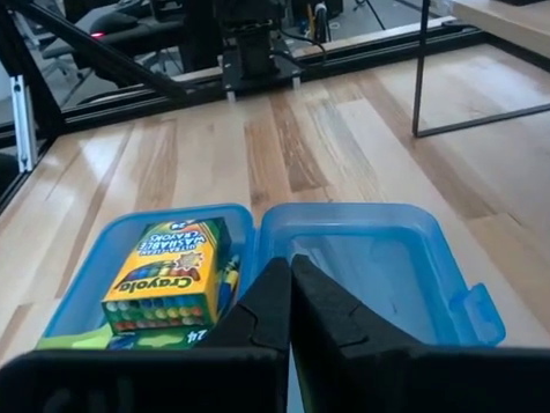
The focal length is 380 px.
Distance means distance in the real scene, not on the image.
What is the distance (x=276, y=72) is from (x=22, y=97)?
397 millimetres

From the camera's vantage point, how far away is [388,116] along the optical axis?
484 millimetres

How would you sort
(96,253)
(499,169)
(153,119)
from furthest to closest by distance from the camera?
(153,119) > (499,169) > (96,253)

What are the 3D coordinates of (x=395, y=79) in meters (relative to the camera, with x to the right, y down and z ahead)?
(0.179, -0.190, 0.571)

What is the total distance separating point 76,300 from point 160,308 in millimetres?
86

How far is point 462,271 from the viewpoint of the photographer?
282mm

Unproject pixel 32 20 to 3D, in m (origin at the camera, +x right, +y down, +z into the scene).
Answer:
(-0.357, -0.274, 0.523)

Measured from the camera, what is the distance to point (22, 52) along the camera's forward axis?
0.539 metres

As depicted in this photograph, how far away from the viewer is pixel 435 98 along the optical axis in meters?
0.501

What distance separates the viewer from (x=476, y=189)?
35.2 cm

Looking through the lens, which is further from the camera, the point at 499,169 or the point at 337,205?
the point at 499,169

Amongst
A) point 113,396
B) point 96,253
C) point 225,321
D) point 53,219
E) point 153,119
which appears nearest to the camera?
point 113,396

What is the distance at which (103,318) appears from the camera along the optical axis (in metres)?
0.289

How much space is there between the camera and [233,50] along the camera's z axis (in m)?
0.722

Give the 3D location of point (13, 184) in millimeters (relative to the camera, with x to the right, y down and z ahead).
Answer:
(-374, -31, 504)

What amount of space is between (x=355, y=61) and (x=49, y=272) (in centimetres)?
53.3

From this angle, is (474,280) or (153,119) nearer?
(474,280)

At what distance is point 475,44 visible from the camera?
621 mm

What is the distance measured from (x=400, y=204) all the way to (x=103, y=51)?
512 mm

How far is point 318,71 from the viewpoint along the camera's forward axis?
0.617 meters

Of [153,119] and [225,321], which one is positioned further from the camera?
[153,119]

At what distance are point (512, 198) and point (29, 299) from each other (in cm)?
43.9

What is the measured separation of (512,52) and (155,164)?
1.777ft
